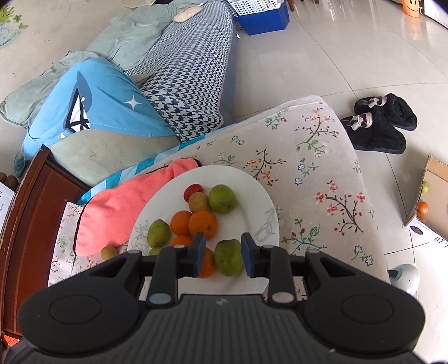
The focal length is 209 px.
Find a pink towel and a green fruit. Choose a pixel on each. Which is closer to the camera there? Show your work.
Pink towel: at (120, 213), depth ≈ 30.7 cm
Green fruit: at (228, 262), depth ≈ 17.9 cm
Comparison: 17.9 < 30.7
Closer: green fruit
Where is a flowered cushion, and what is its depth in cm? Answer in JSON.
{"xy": [322, 173], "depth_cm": 20.8}
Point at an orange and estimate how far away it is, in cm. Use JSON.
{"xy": [209, 266], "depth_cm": 18.8}
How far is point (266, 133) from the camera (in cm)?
27.6
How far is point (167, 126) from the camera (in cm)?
38.1
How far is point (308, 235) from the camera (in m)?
0.186
